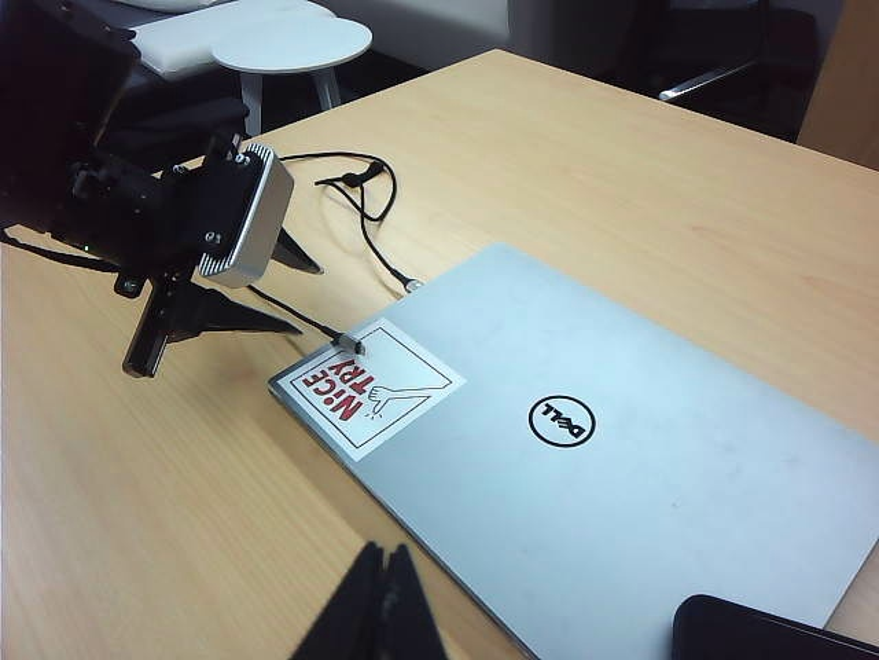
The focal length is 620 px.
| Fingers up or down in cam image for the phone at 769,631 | Down |
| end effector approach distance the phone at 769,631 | 0.106 m |
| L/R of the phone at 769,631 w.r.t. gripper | Right |
